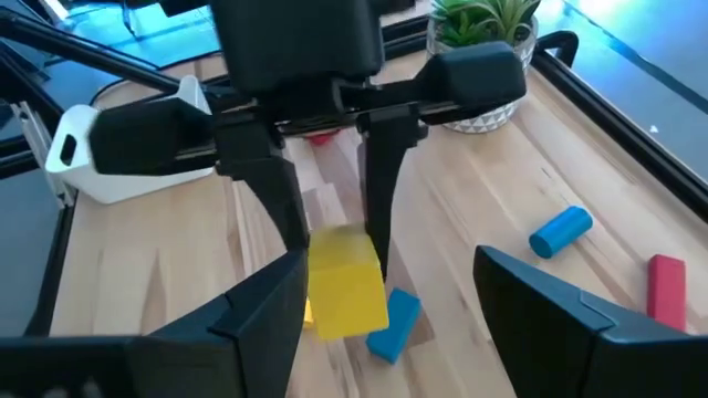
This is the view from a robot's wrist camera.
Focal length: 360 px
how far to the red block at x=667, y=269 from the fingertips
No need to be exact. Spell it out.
thirty-eight centimetres
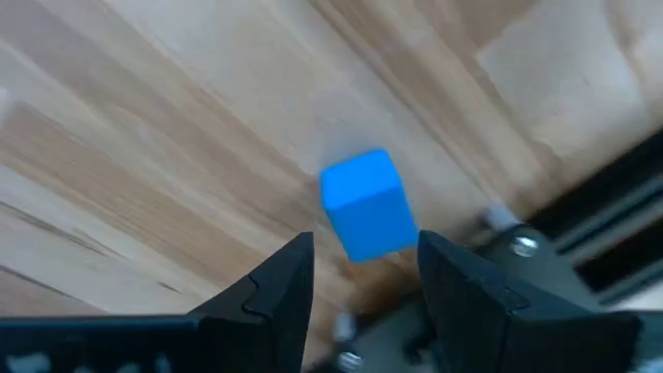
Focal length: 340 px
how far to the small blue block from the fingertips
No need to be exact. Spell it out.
two centimetres
